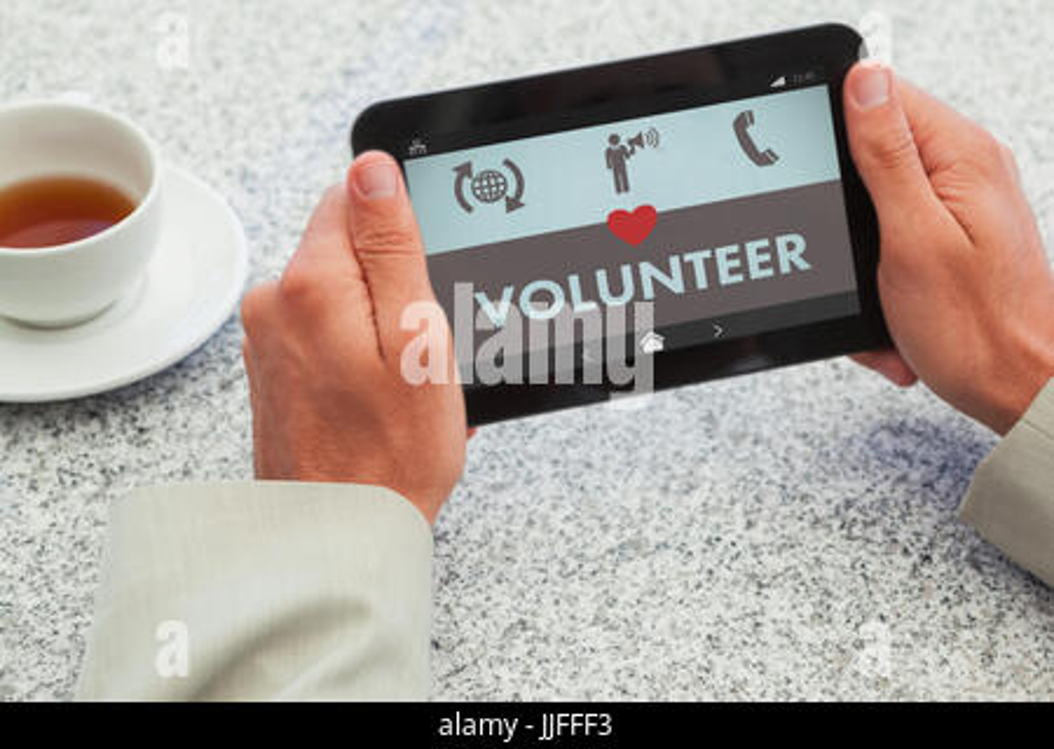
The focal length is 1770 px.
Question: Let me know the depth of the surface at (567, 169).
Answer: 675 mm.

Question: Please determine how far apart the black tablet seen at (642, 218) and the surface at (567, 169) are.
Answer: 34 mm.

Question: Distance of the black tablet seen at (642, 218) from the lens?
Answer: 678 mm.

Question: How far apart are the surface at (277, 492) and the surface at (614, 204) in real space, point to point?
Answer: 170 mm.

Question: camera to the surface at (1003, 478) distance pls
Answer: 661 mm.

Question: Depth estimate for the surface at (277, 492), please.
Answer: 630 mm.

